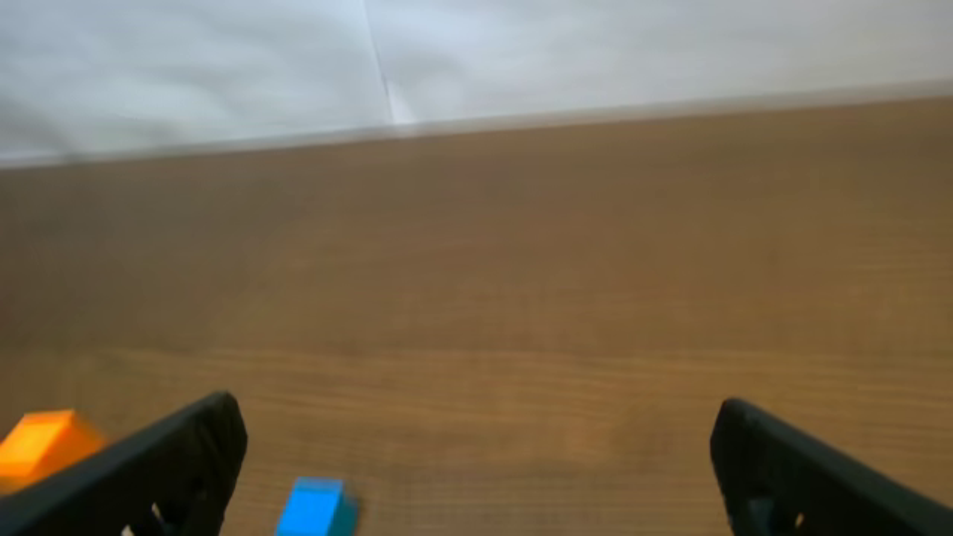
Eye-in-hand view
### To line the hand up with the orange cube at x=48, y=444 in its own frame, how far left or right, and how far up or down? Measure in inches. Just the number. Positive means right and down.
(-7.5, 3.7)

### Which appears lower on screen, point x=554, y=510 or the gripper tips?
point x=554, y=510

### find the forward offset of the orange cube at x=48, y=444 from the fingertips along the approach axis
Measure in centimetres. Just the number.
7.6

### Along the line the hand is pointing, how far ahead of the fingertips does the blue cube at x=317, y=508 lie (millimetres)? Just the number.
75

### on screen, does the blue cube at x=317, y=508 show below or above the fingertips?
below

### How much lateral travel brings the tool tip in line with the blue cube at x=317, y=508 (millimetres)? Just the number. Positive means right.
-76

